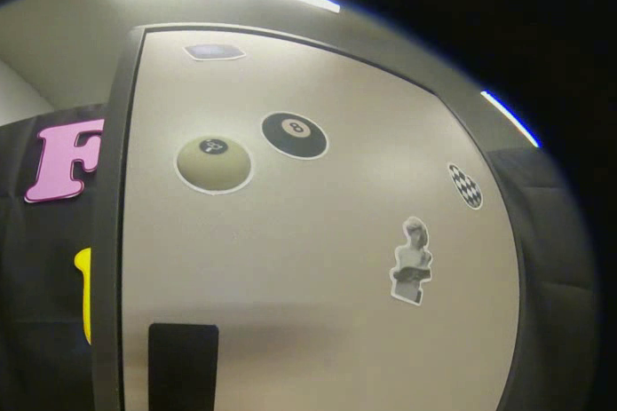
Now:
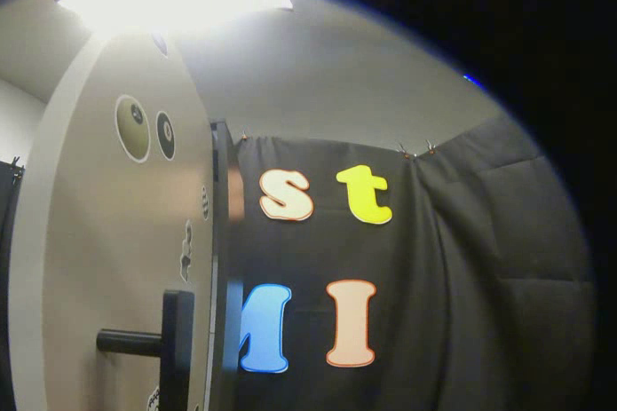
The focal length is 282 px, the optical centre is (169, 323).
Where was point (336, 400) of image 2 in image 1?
hidden
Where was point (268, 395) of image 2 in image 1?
hidden
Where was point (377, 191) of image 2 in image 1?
hidden
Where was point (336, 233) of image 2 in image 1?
hidden
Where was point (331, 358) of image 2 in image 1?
hidden
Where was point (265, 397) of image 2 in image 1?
hidden
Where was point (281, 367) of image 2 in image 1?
hidden
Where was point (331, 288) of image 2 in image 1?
hidden
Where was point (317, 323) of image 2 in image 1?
hidden
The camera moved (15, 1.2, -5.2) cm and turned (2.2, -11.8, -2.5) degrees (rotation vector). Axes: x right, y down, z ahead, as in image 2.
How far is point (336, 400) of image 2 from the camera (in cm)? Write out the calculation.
In image 1: hidden, so can't triangulate
Depth by eye ≈ 70.8 cm
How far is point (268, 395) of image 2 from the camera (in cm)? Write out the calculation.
In image 1: hidden, so can't triangulate
Depth by eye ≈ 78.3 cm
